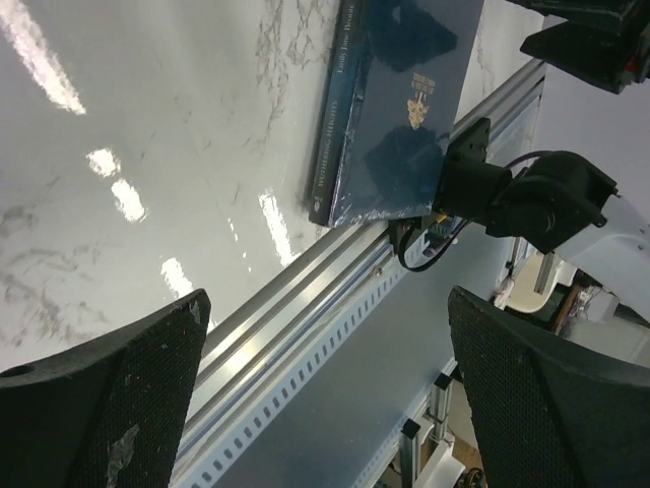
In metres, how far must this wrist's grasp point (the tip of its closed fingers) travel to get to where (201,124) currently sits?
0.12

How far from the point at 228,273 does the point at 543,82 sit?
590mm

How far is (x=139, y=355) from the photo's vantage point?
0.318 feet

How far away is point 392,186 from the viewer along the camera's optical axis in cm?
31.4

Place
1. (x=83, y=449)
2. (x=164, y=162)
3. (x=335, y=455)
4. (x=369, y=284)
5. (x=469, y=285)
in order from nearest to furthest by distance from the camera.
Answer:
(x=83, y=449) → (x=164, y=162) → (x=369, y=284) → (x=335, y=455) → (x=469, y=285)

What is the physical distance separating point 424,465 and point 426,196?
762 millimetres

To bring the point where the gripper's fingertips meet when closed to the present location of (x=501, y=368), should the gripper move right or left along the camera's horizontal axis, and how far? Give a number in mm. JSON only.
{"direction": "right", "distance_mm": 46}

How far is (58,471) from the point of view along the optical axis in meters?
0.07

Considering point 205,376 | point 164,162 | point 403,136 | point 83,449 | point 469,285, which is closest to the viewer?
point 83,449

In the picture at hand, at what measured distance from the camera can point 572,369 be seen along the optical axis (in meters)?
0.07

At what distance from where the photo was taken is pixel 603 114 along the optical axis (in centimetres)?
57.5

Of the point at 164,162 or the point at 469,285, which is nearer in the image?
the point at 164,162

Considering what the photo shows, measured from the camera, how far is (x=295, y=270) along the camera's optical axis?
308mm

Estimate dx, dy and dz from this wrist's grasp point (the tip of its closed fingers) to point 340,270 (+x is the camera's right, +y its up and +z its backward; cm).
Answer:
(1.1, -0.4, -20.7)

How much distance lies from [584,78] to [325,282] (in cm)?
26.4

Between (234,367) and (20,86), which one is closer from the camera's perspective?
(20,86)

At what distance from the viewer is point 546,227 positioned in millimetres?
344

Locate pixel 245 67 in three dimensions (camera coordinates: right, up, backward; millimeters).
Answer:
(-45, 93, -208)

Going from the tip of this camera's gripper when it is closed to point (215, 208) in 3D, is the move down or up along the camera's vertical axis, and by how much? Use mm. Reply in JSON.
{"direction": "up", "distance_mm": 40}

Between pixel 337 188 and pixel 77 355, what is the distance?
7.89 inches

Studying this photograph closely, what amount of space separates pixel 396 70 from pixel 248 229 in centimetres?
14.5

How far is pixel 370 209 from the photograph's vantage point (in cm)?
30.3

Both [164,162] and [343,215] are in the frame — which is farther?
[343,215]

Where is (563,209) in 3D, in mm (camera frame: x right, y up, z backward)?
(197, 30, -335)

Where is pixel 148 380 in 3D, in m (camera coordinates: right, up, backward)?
(-0.047, -0.035, -0.102)

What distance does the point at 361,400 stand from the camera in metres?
0.51

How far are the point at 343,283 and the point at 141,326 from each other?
0.27 metres
